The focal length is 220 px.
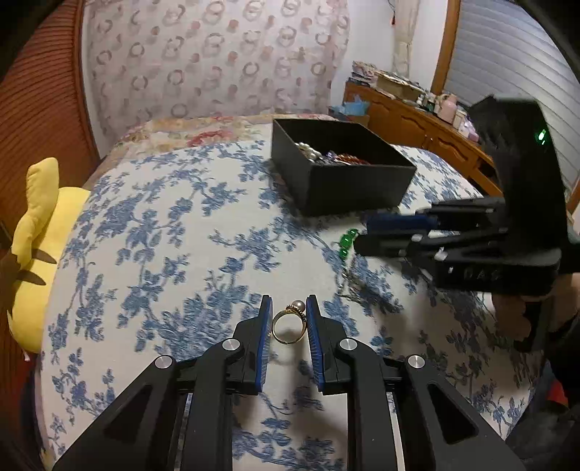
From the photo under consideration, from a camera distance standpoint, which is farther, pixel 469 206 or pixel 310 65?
pixel 310 65

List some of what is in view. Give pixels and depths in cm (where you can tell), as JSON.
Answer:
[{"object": "thin gold ring", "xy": [289, 325]}, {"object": "yellow plush toy", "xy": [40, 232]}, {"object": "blue-and-white floral bedspread", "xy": [174, 225], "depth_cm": 18.7}]

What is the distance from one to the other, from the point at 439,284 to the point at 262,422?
0.399 ft

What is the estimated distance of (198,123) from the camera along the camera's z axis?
1065 millimetres

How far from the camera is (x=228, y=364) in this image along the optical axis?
7.1cm

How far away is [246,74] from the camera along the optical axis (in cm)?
147.2

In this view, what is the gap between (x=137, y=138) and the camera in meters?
0.846

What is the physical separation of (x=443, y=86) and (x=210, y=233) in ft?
7.290

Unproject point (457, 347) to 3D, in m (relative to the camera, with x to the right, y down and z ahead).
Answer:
(0.140, 0.085, 0.132)

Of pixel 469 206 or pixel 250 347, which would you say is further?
pixel 469 206

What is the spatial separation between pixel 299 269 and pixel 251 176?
0.447ft

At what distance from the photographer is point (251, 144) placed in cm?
30.8

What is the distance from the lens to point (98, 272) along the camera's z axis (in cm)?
14.2

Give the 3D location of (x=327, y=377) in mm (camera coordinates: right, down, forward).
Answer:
(13, 46, 68)

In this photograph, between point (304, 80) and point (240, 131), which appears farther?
point (304, 80)

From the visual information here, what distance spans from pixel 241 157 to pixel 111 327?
0.251 metres

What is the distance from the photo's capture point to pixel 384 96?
55.59 inches

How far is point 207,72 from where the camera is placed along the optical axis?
133.4cm
